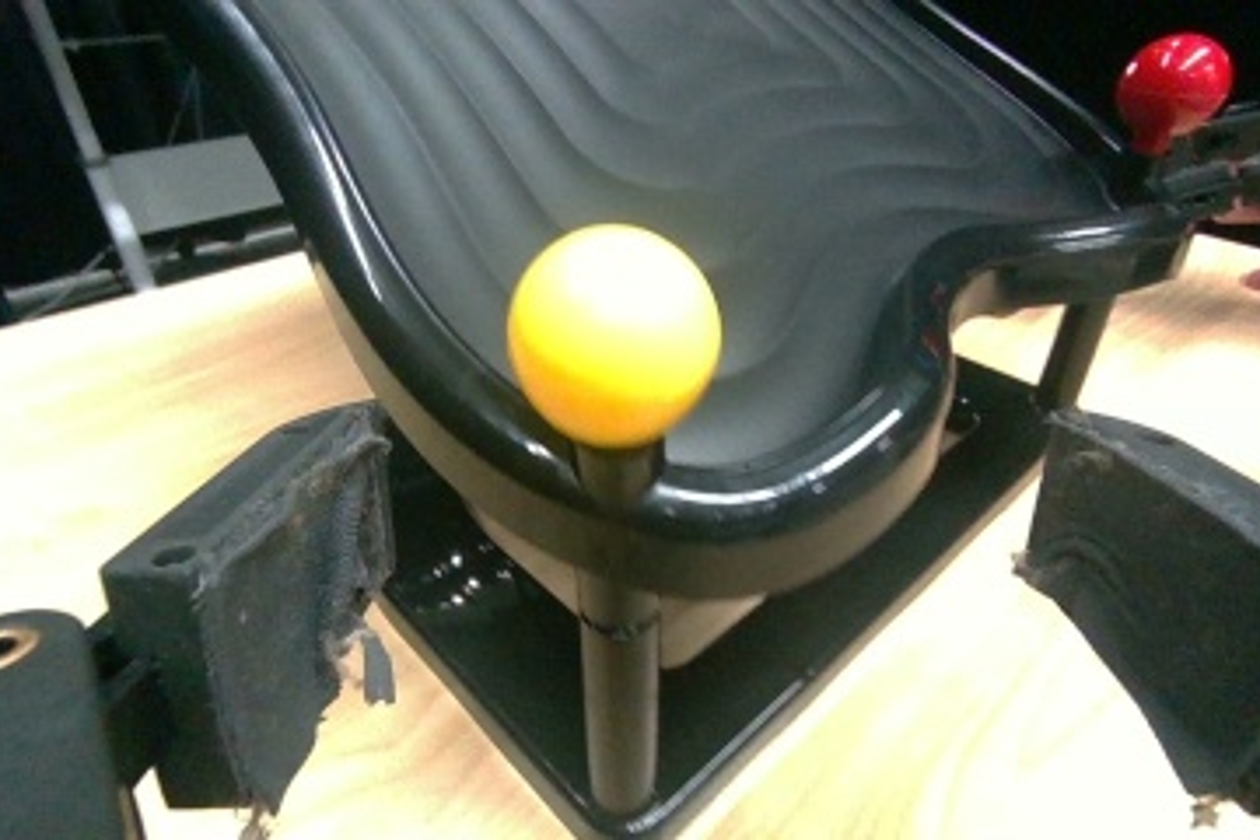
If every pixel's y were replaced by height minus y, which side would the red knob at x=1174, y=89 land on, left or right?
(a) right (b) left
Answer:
a
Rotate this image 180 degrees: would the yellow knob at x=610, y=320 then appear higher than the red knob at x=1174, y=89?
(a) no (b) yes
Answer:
b
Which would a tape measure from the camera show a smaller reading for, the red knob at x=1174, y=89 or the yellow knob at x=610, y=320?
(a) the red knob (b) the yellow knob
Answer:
b
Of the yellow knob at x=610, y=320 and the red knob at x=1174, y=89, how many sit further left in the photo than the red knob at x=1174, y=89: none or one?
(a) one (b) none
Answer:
a
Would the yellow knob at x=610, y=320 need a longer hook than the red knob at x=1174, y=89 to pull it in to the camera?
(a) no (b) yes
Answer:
a
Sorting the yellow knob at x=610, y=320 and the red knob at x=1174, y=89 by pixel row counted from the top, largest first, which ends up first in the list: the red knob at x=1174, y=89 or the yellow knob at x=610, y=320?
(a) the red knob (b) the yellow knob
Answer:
b
